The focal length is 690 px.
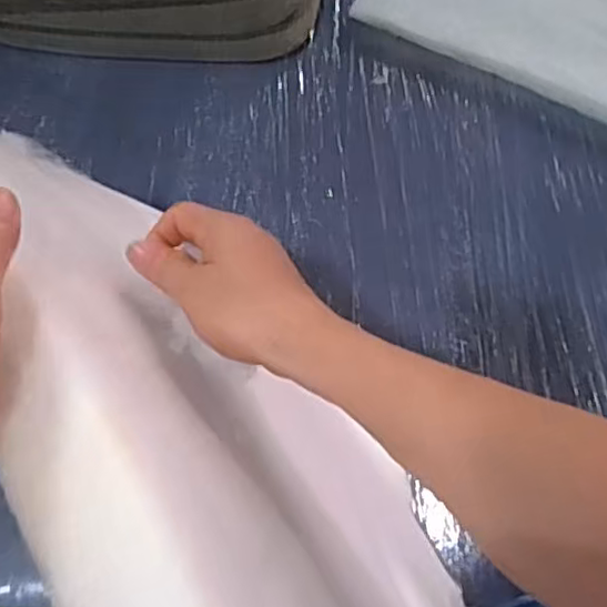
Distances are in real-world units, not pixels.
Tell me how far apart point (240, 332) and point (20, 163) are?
0.209 metres

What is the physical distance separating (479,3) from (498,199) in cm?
24.4

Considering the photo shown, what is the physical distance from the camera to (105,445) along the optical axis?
35.0cm

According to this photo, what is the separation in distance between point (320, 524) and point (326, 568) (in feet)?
0.110

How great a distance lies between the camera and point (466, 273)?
736 millimetres

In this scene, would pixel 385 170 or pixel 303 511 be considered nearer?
pixel 303 511

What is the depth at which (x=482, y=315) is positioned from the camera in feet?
2.388

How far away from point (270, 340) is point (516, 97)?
1.738 ft

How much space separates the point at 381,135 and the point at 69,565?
57.4cm

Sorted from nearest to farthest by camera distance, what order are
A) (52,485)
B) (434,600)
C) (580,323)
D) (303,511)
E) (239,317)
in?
(52,485), (239,317), (303,511), (434,600), (580,323)

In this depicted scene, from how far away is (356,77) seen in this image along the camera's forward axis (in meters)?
0.807

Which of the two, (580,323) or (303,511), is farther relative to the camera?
(580,323)

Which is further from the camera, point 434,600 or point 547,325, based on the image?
point 547,325

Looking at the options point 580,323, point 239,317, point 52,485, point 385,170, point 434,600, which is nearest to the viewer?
point 52,485

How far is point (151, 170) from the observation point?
2.702 feet

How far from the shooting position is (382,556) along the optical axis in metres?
0.540

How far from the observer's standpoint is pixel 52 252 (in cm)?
42.5

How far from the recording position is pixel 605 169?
0.728 m

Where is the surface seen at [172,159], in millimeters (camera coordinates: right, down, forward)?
(-154, -174, 823)

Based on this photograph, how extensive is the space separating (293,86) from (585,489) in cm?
62.1

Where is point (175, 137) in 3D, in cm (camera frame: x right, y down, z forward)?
(-15.2, -20.2, 82.8)

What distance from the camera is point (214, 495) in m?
0.385

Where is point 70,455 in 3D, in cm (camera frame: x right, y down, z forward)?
(-10.6, 6.7, 35.2)
